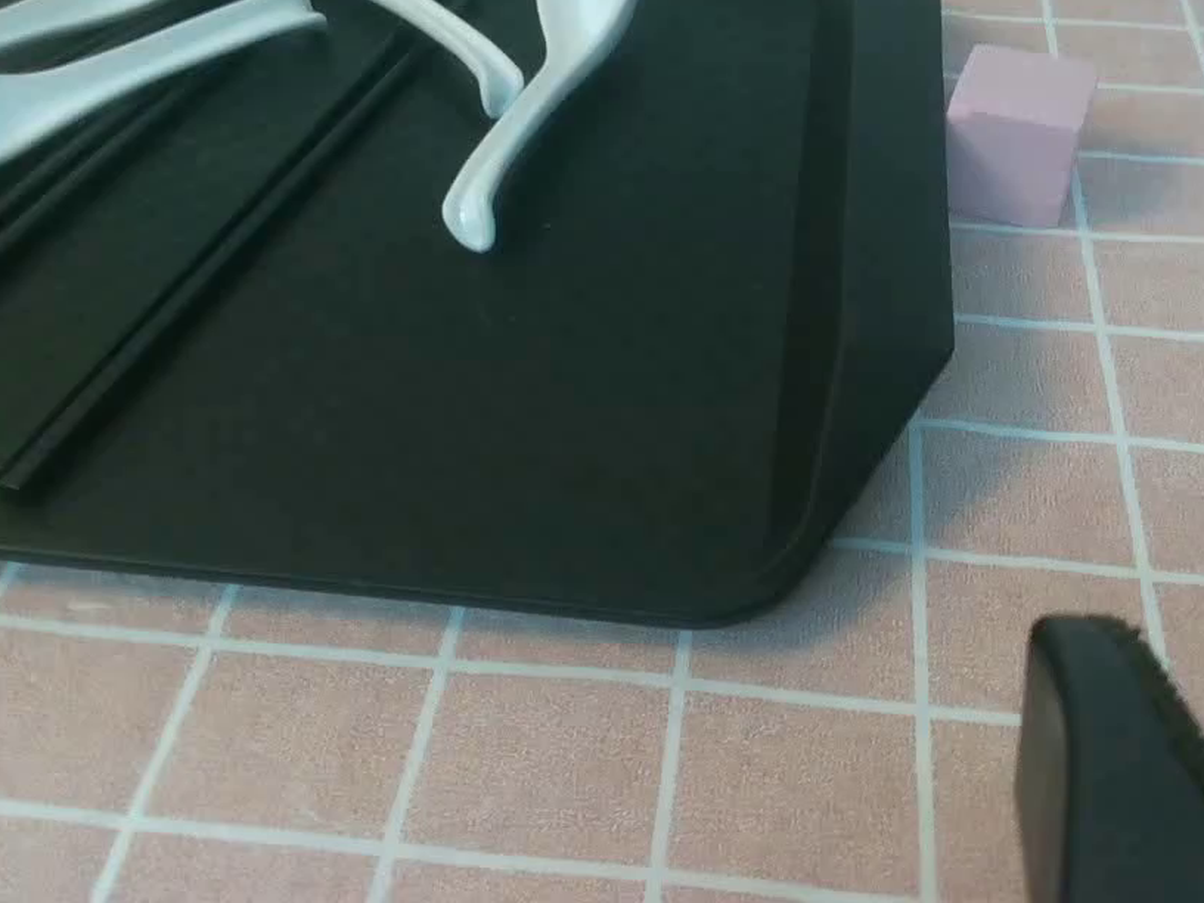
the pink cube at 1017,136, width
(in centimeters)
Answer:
3.6 cm
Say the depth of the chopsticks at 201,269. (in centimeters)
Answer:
36.8 cm
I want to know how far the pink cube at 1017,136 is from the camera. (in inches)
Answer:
14.5 in
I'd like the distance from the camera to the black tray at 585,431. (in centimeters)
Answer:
32.6 cm
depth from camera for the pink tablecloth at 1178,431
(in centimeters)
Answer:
32.5 cm
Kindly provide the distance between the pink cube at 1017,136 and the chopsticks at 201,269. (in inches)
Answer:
8.9 in
